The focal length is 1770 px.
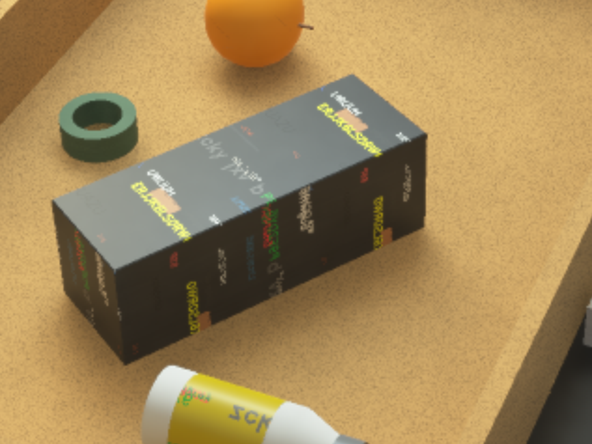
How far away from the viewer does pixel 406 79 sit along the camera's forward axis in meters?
1.155

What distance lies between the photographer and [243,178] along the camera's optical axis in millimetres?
971

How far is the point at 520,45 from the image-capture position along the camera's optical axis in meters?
1.180

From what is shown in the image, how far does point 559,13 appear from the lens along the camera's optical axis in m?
1.206

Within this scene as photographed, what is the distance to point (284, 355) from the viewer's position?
966mm

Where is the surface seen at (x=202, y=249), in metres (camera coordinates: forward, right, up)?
(0.945, -0.050, -0.015)

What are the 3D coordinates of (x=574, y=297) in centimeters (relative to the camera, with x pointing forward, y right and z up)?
(94.7, 14.4, -3.9)

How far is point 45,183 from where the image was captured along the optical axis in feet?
3.551

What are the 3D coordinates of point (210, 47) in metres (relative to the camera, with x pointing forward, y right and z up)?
(1.188, -0.057, 0.117)

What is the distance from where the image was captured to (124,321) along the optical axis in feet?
3.087

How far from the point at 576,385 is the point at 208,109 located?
1.037ft

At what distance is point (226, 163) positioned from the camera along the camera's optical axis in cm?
98.1

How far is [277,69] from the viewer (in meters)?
1.167
